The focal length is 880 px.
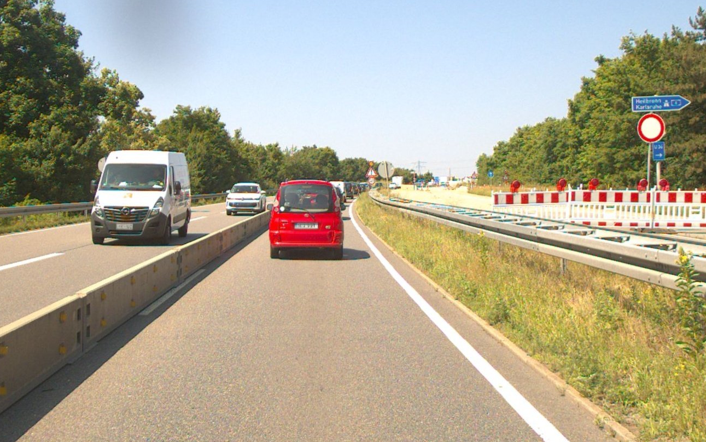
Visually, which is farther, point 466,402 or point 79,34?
point 79,34

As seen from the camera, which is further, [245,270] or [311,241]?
[311,241]

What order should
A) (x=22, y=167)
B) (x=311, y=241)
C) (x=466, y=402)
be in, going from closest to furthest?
(x=466, y=402) < (x=311, y=241) < (x=22, y=167)

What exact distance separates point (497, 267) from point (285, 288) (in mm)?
3206

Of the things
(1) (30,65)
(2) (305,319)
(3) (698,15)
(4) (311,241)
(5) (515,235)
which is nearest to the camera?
(2) (305,319)

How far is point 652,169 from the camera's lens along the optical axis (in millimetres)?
59138

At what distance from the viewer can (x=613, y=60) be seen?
65305mm

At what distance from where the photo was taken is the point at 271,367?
24.8ft

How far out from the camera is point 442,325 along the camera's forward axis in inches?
394

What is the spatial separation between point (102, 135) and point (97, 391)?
164 ft

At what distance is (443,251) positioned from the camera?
16.3 metres

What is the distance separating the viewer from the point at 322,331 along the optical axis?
377 inches

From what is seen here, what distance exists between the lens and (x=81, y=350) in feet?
25.9

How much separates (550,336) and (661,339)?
1245 mm

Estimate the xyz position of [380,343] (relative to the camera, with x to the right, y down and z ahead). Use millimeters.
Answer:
(270, 1163, 8866)

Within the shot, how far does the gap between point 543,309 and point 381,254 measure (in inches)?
421

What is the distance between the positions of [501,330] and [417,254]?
8703mm

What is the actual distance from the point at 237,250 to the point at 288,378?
14.3 meters

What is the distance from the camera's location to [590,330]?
832 centimetres

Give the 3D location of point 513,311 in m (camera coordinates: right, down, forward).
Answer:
(1.76, 0.94, 9.87)

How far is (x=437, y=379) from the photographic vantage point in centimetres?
719

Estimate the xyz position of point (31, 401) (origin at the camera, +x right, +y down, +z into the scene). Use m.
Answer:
(-2.28, 1.22, 6.22)

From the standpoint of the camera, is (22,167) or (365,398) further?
(22,167)
